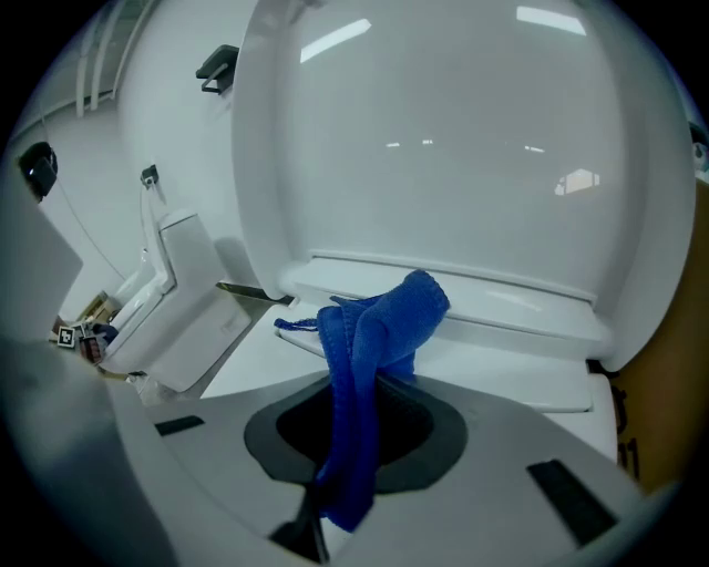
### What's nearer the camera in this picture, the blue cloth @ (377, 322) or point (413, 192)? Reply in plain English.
It's the blue cloth @ (377, 322).

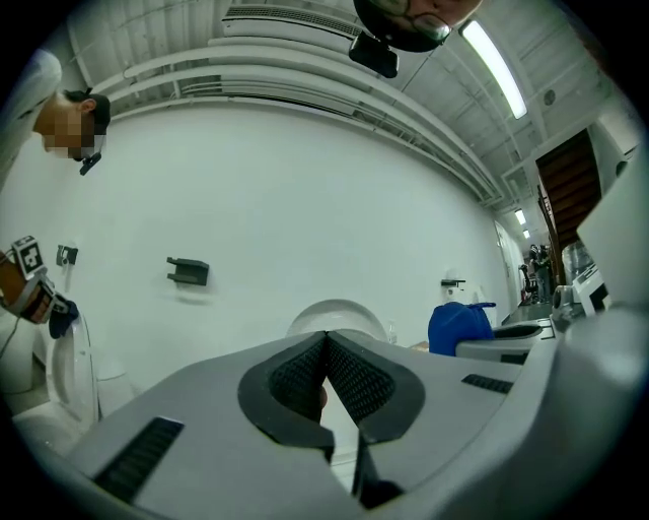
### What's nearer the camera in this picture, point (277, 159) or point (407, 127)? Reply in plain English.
It's point (277, 159).

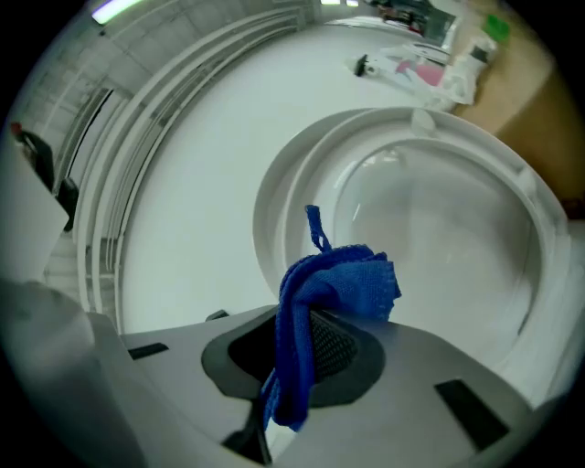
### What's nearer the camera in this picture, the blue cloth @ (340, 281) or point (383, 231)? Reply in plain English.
It's the blue cloth @ (340, 281).

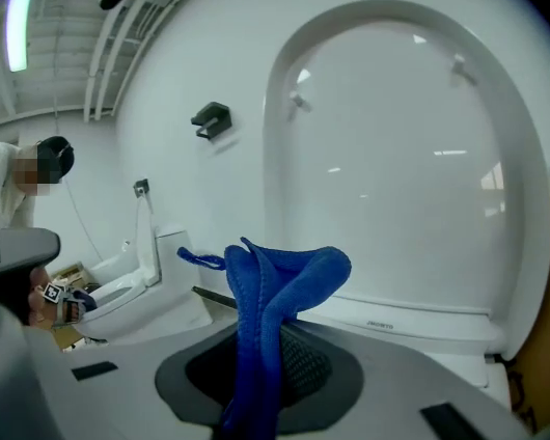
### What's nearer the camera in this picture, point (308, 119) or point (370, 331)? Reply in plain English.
It's point (370, 331).

